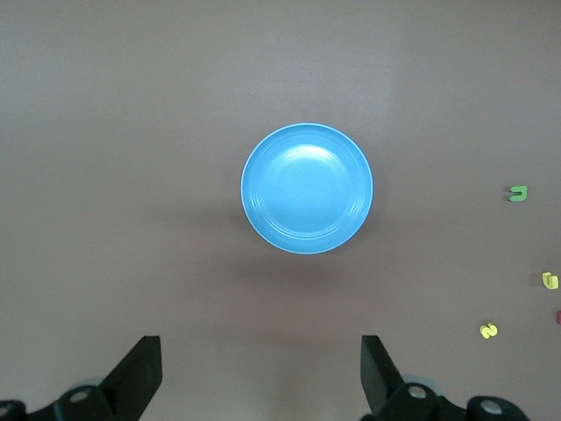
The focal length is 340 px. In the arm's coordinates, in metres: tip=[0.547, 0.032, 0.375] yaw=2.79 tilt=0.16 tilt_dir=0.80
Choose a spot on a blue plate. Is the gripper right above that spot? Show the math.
Blue plate: pixel (307, 177)
Spot straight below the gripper: (291, 199)
Gap right in the image ~ 0.024 m
Gap up in the image ~ 0.033 m
Image right, in the arm's axes = (cos(yaw), sin(yaw)) = (cos(2.79), sin(2.79)) = (-0.939, 0.344)
Image up, in the arm's axes = (-sin(yaw), cos(yaw)) = (-0.344, -0.939)
Move = gap right * image right + gap up * image up = 0.024 * (-0.939, 0.344) + 0.033 * (-0.344, -0.939) = (-0.034, -0.023) m
New position = tip + move = (0.547, 0.032) + (-0.034, -0.023) = (0.513, 0.009) m
Length of the move = sqrt((-0.034)**2 + (-0.023)**2) = 0.041 m
Lined up (within 0.02 m)? 0.041 >= 0.02, so no
